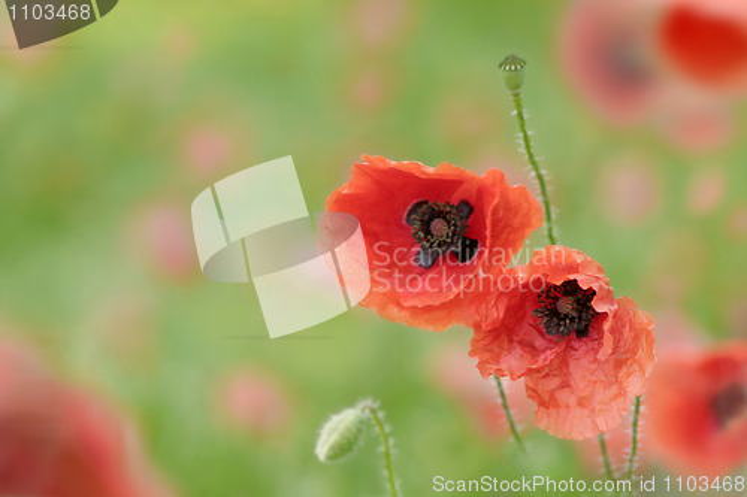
- the poppy flower dark center at pixel [441, 230] observed depth: 455 millimetres.
- the surface at [565, 209]/the red poppy petal at pixel [595, 379] farther from lens: The surface at [565, 209].
- the hairy stem at pixel [535, 166] distance to camera: 432 millimetres.
- closest to lens, the surface at [722, 112] or the surface at [475, 306]: The surface at [475, 306].
- the red poppy flower at pixel [432, 235] distance to camera: 453 millimetres.
- lens-to-surface at [401, 264] distance: 446 millimetres.
